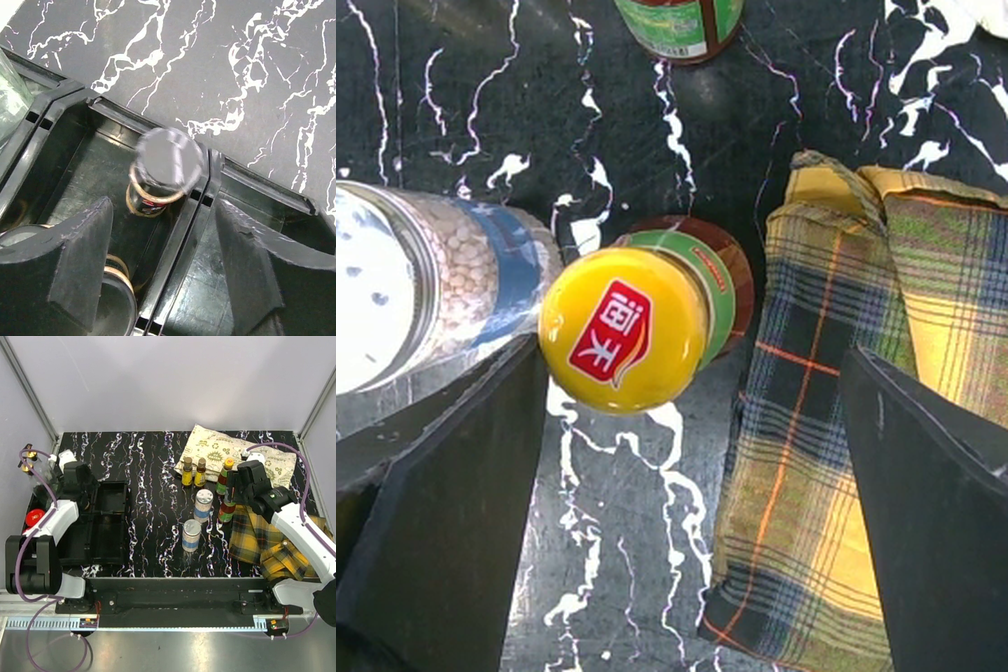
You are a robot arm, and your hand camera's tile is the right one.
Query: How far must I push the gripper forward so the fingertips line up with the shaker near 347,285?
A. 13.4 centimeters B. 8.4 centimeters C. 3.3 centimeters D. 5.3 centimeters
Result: C
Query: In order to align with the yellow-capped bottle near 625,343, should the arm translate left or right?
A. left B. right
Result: A
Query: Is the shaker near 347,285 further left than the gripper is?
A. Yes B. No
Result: A
